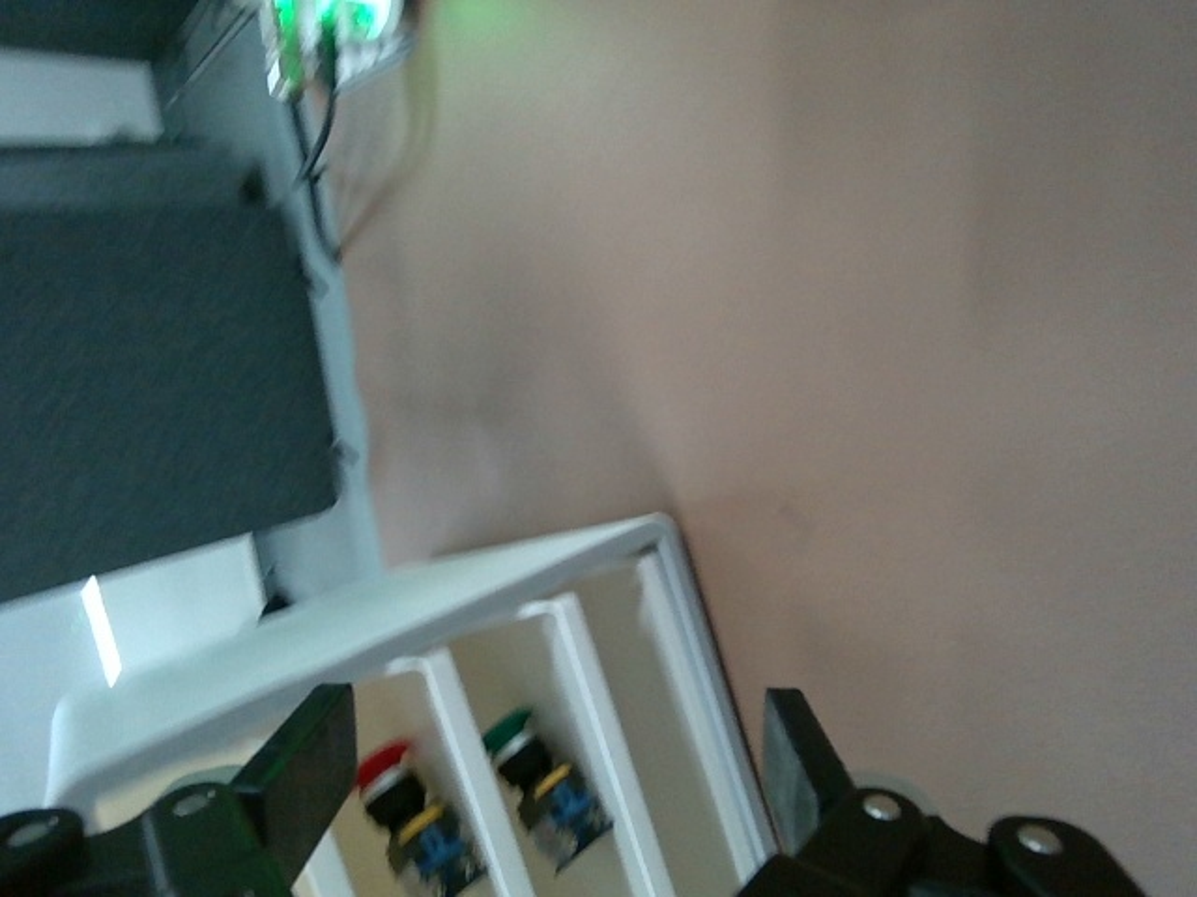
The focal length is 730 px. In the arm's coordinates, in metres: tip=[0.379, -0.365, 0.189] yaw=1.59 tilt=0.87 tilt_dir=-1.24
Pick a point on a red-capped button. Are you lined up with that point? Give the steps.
Red-capped button: pixel (397, 802)
Spot straight below the gripper: (947, 500)
Gap right in the image ≈ -0.162 m
Gap up in the image ≈ -0.152 m
Image right, in the arm's axes = (cos(yaw), sin(yaw)) = (cos(1.59), sin(1.59)) = (-0.019, 1.000)
Image up, in the arm's axes = (-sin(yaw), cos(yaw)) = (-1.000, -0.019)
Move = gap right × image right + gap up × image up = -0.162 × (-0.019, 1.000) + (-0.152) × (-1.000, -0.019) = (0.155, -0.159) m
Target = tip + move = (0.379, -0.365) + (0.155, -0.159) = (0.534, -0.524) m
Length of the move = √(0.155² + (-0.159)²) = 0.222 m
Lined up (within 0.02 m)? 0.222 ≥ 0.02, so no
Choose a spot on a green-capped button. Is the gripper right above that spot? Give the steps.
Green-capped button: pixel (539, 774)
Spot straight below the gripper: (947, 500)
Gap right in the image ≈ -0.143 m
Gap up in the image ≈ -0.165 m
Image right, in the arm's axes = (cos(yaw), sin(yaw)) = (cos(1.59), sin(1.59)) = (-0.019, 1.000)
Image up, in the arm's axes = (-sin(yaw), cos(yaw)) = (-1.000, -0.019)
Move = gap right × image right + gap up × image up = -0.143 × (-0.019, 1.000) + (-0.165) × (-1.000, -0.019) = (0.168, -0.140) m
Target = tip + move = (0.379, -0.365) + (0.168, -0.140) = (0.547, -0.505) m
Length of the move = √(0.168² + (-0.140)²) = 0.219 m
Lined up (within 0.02 m)? 0.219 ≥ 0.02, so no
